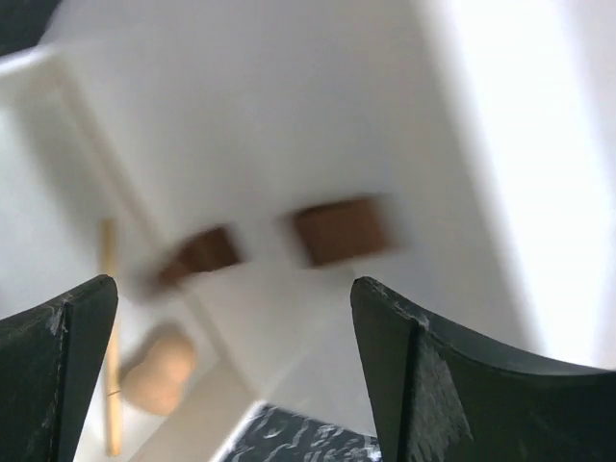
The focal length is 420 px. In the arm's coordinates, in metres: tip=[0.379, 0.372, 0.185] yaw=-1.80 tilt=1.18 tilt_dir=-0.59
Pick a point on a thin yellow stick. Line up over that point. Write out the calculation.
Thin yellow stick: at (107, 226)
Where the gripper would land: (74, 296)
Gap right in the image: about 0.019 m
Gap up in the image: about 0.049 m
Image right, in the arm's axes = (cos(yaw), sin(yaw)) = (cos(-1.80), sin(-1.80)) = (-0.227, -0.974)
Image up, in the arm's axes = (-sin(yaw), cos(yaw)) = (0.974, -0.227)
Move = gap right * image right + gap up * image up = 0.019 * (-0.227, -0.974) + 0.049 * (0.974, -0.227) = (0.043, -0.030) m
Goal = tip + move = (0.379, 0.372) + (0.043, -0.030) = (0.422, 0.342) m
Distance to move = sqrt(0.043^2 + (-0.030)^2) = 0.052 m
Already lined up (within 0.02 m)? 0.052 >= 0.02, so no
